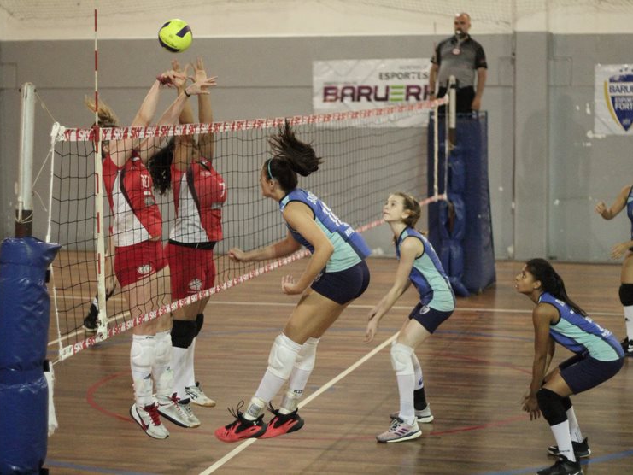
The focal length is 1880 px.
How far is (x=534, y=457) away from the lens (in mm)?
11332

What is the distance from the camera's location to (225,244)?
27.4 m

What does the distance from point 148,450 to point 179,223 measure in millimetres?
1602

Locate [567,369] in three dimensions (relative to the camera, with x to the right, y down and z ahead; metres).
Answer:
(1.48, 0.78, 11.03)

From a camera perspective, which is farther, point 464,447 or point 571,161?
point 571,161

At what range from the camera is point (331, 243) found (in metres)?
10.4

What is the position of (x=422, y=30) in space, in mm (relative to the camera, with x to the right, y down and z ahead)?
(1523, -2978, 26994)

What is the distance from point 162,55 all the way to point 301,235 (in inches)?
699

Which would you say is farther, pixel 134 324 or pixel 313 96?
pixel 313 96

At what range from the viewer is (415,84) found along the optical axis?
26952 millimetres

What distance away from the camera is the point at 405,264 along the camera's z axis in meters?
12.3

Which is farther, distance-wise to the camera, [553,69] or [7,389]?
[553,69]

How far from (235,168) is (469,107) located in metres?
5.69

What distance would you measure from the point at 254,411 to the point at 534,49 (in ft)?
52.7

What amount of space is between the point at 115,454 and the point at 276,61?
1675 cm

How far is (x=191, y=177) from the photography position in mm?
12179

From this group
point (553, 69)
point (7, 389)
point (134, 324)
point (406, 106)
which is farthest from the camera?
point (553, 69)

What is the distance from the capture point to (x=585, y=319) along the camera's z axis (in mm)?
11112

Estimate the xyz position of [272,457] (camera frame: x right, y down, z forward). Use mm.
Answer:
(-265, 1339, 11435)

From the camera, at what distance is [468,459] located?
37.1 ft

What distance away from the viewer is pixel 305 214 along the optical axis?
10600 mm

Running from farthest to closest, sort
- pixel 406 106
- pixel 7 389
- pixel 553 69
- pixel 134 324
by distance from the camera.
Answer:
pixel 553 69
pixel 406 106
pixel 134 324
pixel 7 389

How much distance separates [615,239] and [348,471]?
15.9 meters
